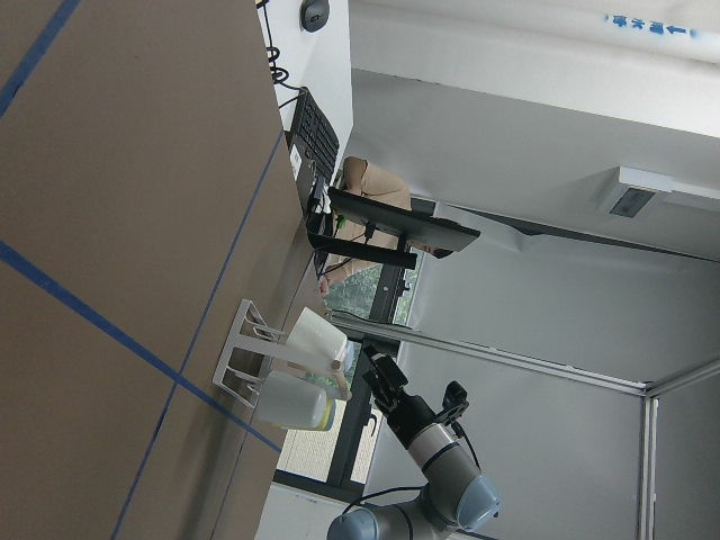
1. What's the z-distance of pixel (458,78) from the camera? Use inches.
91.3
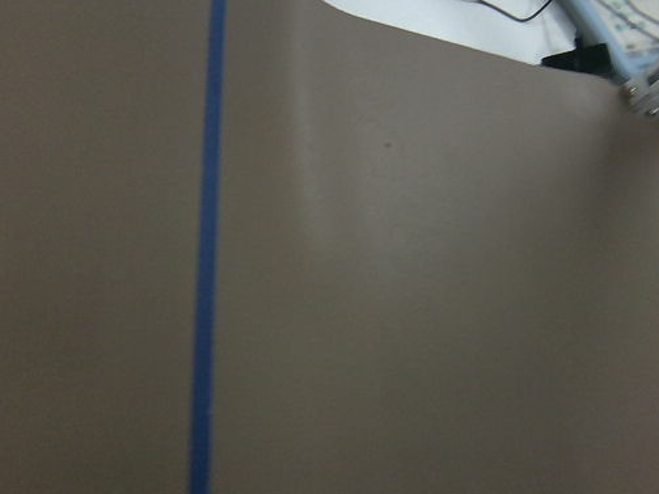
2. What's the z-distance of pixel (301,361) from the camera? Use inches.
13.1
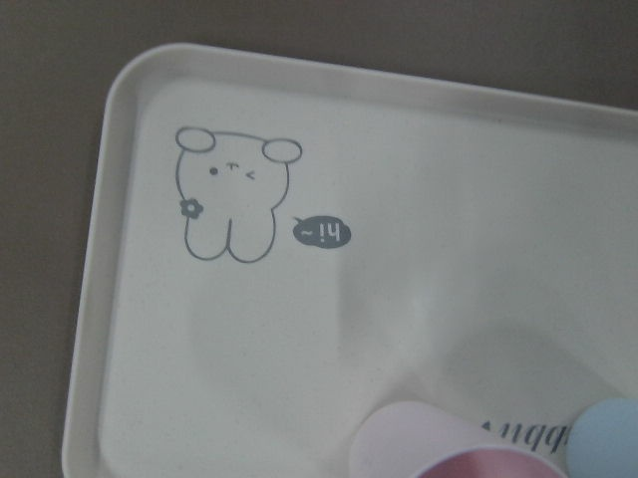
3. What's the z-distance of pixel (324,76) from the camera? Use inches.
8.8
